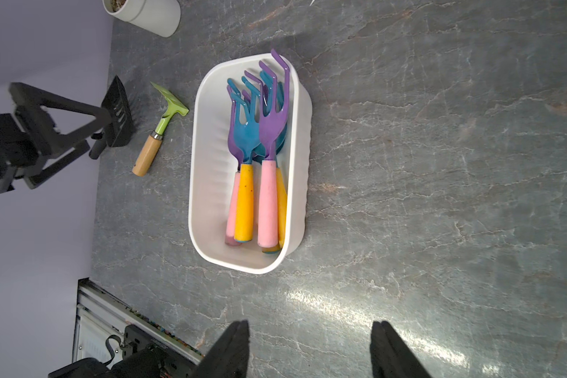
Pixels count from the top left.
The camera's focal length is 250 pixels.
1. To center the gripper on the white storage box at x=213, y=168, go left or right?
left
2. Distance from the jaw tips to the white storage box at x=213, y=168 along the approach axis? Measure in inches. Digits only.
11.2
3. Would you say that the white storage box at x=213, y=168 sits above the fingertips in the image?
yes
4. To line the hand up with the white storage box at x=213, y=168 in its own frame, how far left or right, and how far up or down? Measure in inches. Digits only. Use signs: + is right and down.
-5.6, 1.6
